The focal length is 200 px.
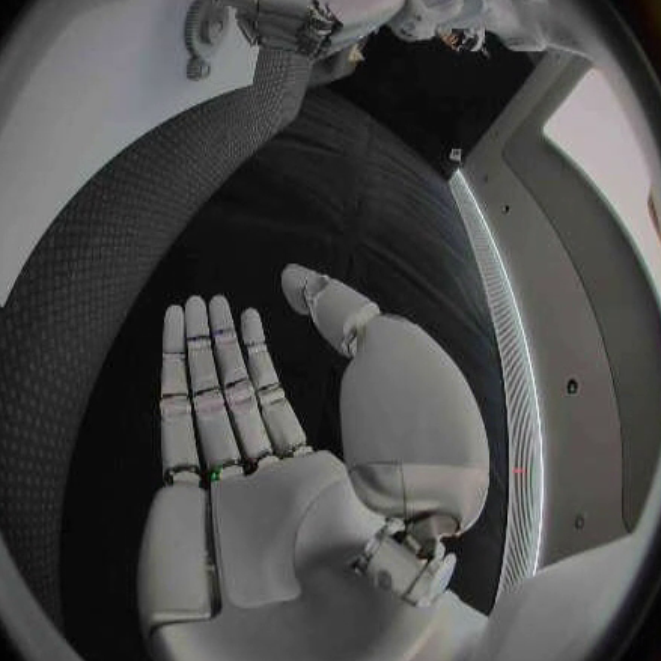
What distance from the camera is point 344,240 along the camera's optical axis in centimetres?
97.7

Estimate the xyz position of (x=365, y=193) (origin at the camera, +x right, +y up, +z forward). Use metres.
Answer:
(0.240, 0.731, 1.239)

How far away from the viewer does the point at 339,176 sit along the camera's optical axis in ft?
3.889

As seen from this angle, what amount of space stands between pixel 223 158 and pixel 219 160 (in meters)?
0.015

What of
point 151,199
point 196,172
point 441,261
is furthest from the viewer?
point 441,261

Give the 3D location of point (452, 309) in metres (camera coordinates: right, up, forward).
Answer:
(0.816, 0.115, 1.228)

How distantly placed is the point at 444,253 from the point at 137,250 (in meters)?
1.782

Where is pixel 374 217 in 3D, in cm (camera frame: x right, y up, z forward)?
(27.5, 55.7, 117.5)

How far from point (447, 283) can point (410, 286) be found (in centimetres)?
45.5

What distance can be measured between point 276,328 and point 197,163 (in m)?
0.463

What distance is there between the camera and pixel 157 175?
0.150 meters

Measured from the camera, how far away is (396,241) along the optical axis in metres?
1.189

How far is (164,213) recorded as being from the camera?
0.629ft

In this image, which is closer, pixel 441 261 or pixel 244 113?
pixel 244 113

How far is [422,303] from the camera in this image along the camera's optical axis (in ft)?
3.569

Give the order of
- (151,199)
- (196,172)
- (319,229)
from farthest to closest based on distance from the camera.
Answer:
(319,229)
(196,172)
(151,199)

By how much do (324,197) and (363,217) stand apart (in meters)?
0.250

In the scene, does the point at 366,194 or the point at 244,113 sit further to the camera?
the point at 366,194

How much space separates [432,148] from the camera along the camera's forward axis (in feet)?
7.590

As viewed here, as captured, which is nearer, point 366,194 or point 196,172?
point 196,172

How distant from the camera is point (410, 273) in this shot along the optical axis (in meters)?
1.135

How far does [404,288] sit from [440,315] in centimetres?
29.9

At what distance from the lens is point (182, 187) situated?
8.17 inches
